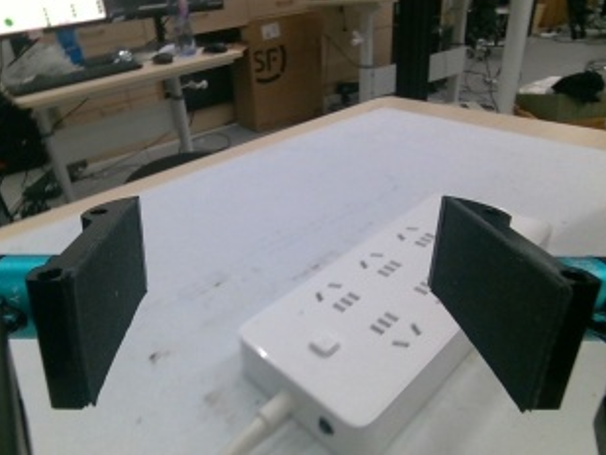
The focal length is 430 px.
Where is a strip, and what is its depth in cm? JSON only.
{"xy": [369, 316], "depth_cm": 23.0}
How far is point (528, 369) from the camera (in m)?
0.07
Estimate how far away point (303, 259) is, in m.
0.33
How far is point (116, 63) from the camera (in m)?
1.49
